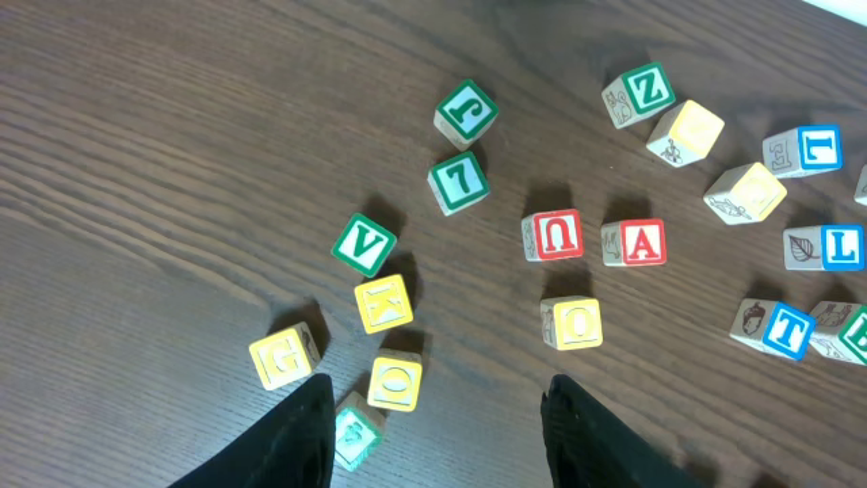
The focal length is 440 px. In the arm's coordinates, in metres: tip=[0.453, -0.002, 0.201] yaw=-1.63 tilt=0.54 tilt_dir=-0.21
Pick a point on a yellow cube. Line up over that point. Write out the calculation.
Yellow cube: at (381, 296)
Going straight down, the gripper lands at: (408, 321)
Gap right in the image ≈ -0.017 m
Gap up in the image ≈ 0.015 m
Image right, in the arm's axes = (cos(yaw), sin(yaw)) = (cos(-1.63), sin(-1.63)) = (-0.059, -0.998)
Image up, in the arm's axes = (-sin(yaw), cos(yaw)) = (0.998, -0.059)
Move = gap right × image right + gap up × image up = -0.017 × (-0.059, -0.998) + 0.015 × (0.998, -0.059) = (0.016, 0.016) m
Target = tip + move = (0.453, -0.002) + (0.016, 0.016) = (0.469, 0.014) m
Distance to move = √(0.016² + 0.016²) = 0.023 m
Lined up before moving (within 0.02 m)? 0.023 ≥ 0.02, so no
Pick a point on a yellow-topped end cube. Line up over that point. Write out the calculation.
Yellow-topped end cube: at (396, 377)
Going straight down, the gripper lands at: (408, 321)
Gap right in the image ≈ -0.007 m
Gap up in the image ≈ -0.034 m
Image right, in the arm's axes = (cos(yaw), sin(yaw)) = (cos(-1.63), sin(-1.63)) = (-0.059, -0.998)
Image up, in the arm's axes = (-sin(yaw), cos(yaw)) = (0.998, -0.059)
Move = gap right × image right + gap up × image up = -0.007 × (-0.059, -0.998) + (-0.034) × (0.998, -0.059) = (-0.034, 0.009) m
Target = tip + move = (0.453, -0.002) + (-0.034, 0.009) = (0.419, 0.007) m
Distance to move = √((-0.034)² + 0.009²) = 0.035 m
Lined up before moving (within 0.02 m)? 0.035 ≥ 0.02, so no
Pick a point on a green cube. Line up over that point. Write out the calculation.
Green cube: at (366, 243)
Going straight down, the gripper lands at: (408, 321)
Gap right in the image ≈ -0.027 m
Gap up in the image ≈ 0.047 m
Image right, in the arm's axes = (cos(yaw), sin(yaw)) = (cos(-1.63), sin(-1.63)) = (-0.059, -0.998)
Image up, in the arm's axes = (-sin(yaw), cos(yaw)) = (0.998, -0.059)
Move = gap right × image right + gap up × image up = -0.027 × (-0.059, -0.998) + 0.047 × (0.998, -0.059) = (0.048, 0.024) m
Target = tip + move = (0.453, -0.002) + (0.048, 0.024) = (0.501, 0.022) m
Distance to move = √(0.048² + 0.024²) = 0.054 m
Lined up before moving (within 0.02 m)? 0.054 ≥ 0.02, so no
